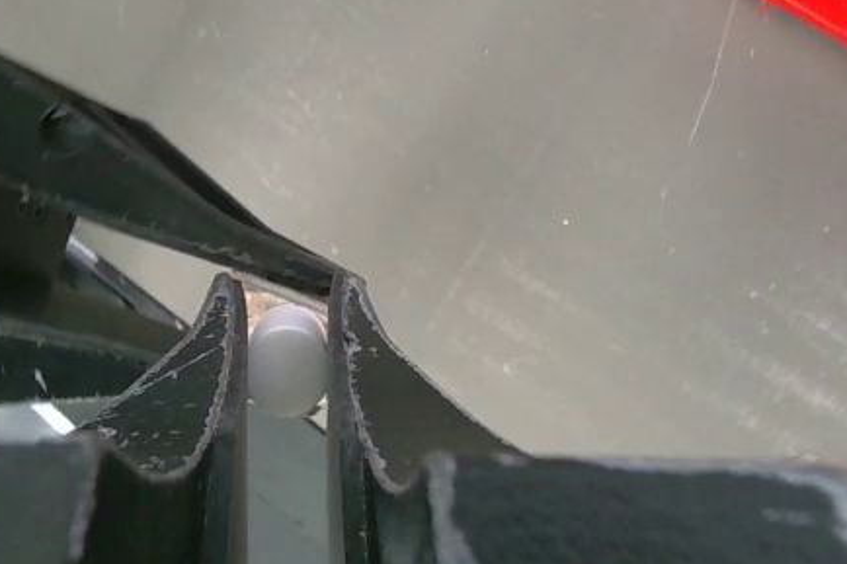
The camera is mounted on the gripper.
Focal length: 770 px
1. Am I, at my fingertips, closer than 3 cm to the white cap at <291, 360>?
Yes.
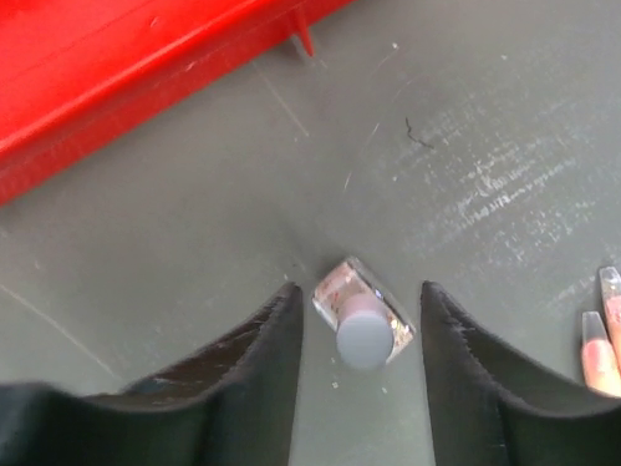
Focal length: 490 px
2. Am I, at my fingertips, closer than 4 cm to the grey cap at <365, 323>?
Yes.
